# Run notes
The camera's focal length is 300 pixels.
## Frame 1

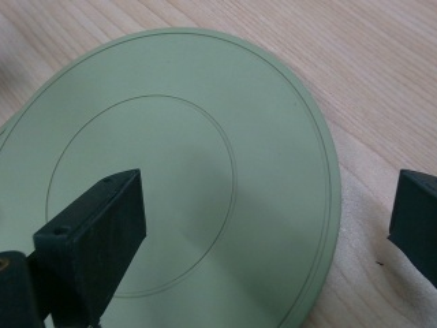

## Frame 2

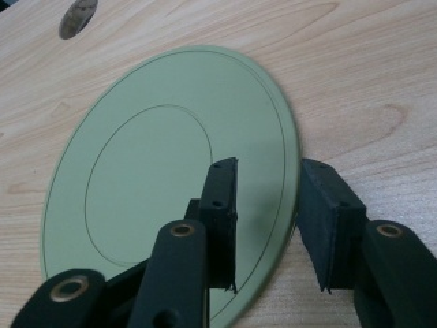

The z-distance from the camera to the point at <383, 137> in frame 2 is 0.106 meters.
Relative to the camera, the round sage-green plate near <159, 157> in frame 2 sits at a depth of 0.154 meters.
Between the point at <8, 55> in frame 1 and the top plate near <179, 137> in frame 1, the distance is 0.141 meters.
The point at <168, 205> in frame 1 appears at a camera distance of 0.124 meters.
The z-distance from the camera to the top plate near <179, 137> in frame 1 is 0.133 meters.
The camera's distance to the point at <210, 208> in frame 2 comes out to 0.072 meters.
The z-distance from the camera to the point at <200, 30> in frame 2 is 0.180 meters.
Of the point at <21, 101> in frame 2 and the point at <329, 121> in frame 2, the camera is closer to the point at <329, 121> in frame 2.
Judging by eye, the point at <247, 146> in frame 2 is 0.128 meters from the camera.
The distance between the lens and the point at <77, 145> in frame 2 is 0.194 meters.
